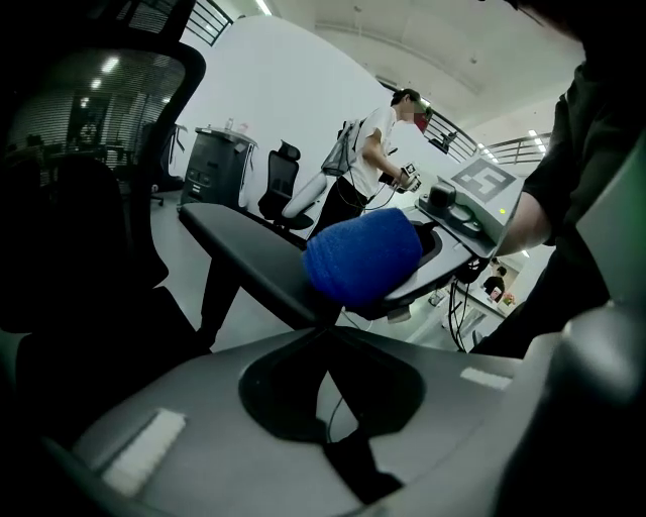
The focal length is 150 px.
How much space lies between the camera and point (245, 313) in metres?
0.972

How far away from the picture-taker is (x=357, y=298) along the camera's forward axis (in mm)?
100

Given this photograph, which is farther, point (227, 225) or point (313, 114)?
point (313, 114)

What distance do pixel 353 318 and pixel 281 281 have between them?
4.579ft

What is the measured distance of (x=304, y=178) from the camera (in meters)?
1.734

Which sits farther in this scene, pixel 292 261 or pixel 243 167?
pixel 243 167

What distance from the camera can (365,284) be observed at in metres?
0.098

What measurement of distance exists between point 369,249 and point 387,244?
0.012 meters

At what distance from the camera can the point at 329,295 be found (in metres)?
0.100

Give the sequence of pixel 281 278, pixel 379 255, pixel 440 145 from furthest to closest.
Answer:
pixel 440 145, pixel 281 278, pixel 379 255

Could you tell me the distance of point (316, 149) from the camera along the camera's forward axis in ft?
5.219

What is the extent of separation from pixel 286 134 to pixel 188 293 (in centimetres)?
187.6

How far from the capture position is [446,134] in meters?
2.451

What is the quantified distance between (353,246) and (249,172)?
1978 mm

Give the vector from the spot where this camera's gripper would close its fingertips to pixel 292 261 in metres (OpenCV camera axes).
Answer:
(-0.041, -0.045, 0.041)

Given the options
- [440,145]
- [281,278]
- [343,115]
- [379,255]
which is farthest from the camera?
[440,145]

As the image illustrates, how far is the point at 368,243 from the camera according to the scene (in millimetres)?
94

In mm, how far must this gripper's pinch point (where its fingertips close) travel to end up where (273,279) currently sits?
63

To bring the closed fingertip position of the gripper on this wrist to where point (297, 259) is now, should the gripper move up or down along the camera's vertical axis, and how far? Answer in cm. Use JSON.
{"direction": "up", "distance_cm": 4.7}

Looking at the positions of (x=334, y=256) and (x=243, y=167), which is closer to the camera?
(x=334, y=256)

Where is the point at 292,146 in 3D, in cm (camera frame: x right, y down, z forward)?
(-36.8, -118.5, 148.3)

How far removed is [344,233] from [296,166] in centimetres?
190.3

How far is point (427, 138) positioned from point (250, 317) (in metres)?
4.421

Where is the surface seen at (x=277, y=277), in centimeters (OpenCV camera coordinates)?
(-4.2, 2.1, 12.8)

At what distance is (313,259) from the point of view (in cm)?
10.1

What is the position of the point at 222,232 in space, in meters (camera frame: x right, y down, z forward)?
(-0.108, -0.021, 0.142)

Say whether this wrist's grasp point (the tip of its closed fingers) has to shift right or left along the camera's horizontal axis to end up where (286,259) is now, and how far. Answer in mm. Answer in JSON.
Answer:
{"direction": "left", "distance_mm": 47}
